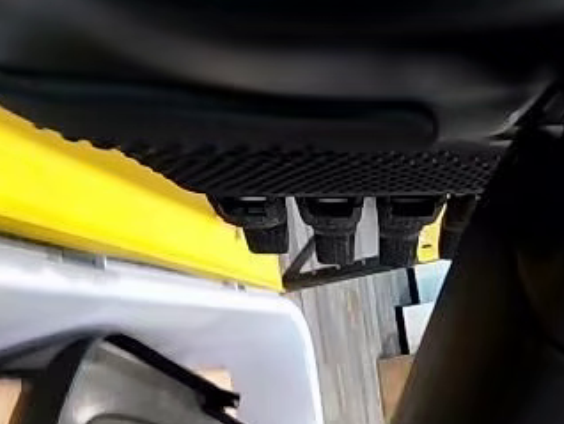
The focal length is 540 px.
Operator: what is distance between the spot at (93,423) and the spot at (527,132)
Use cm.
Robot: around 38.3 cm
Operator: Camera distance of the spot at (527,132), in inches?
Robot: around 2.4 in
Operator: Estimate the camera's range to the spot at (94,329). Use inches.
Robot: around 16.0 in
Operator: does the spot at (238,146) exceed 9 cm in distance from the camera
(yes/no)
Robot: no
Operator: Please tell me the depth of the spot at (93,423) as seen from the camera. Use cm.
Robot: around 37.5 cm
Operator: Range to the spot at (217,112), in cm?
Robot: around 6.2 cm
